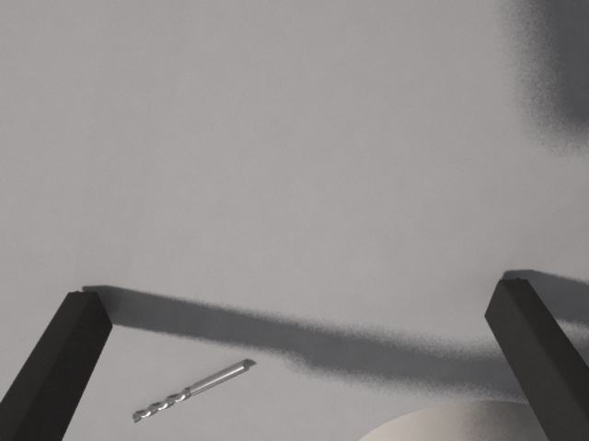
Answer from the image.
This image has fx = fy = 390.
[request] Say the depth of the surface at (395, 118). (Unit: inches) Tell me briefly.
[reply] Looking through the camera, the surface at (395, 118) is about 3.0 inches away.
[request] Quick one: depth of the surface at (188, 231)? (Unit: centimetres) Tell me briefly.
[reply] The distance between the lens and the surface at (188, 231) is 8.9 centimetres.
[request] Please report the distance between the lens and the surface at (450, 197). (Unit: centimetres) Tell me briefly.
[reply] Measured from the camera, the surface at (450, 197) is 8.6 centimetres away.
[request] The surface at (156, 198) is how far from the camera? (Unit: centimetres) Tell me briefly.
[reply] The depth of the surface at (156, 198) is 8.4 centimetres.
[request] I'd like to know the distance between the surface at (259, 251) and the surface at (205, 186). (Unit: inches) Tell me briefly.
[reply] The distance separating the surface at (259, 251) and the surface at (205, 186) is roughly 0.8 inches.
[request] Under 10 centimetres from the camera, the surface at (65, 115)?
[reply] yep
